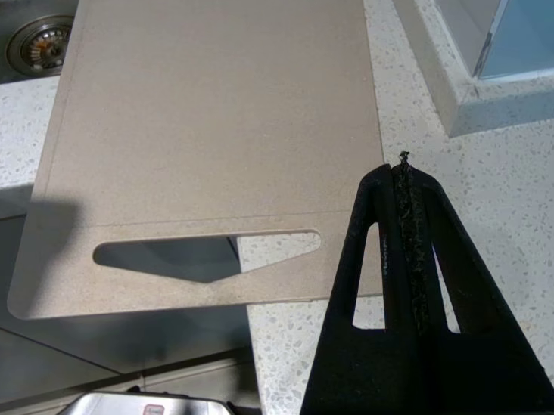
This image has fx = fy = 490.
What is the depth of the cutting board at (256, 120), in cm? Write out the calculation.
Real size ≈ 25.5 cm
Edges: (49, 126), (377, 118)
Size in pixels = √((377 - 49)² + (126 - 118)²) = 328 px
Depth = focal length × real size / size in pixels = 490 × 25.5 / 328 = 38.1 cm
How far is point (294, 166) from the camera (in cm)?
36.4
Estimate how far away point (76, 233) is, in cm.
33.6
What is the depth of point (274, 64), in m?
0.408
